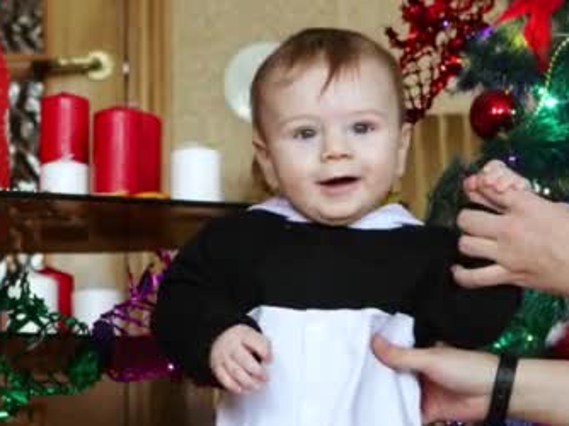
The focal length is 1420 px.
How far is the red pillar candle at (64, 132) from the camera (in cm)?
232.8
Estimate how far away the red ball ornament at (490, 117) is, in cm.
207.0
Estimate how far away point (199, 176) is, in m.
2.273
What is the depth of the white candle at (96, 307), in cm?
240.8
